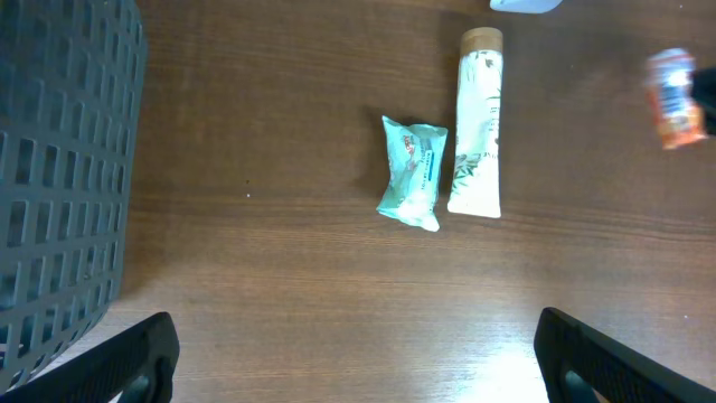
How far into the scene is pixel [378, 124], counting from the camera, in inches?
~17.3 inches
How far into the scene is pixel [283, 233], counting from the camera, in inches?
~16.5 inches
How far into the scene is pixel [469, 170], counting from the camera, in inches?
~15.8 inches
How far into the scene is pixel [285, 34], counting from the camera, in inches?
~16.8 inches
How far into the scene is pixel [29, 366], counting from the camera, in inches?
~9.3 inches
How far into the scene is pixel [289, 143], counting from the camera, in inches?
~16.7 inches
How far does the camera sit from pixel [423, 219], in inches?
~15.8 inches
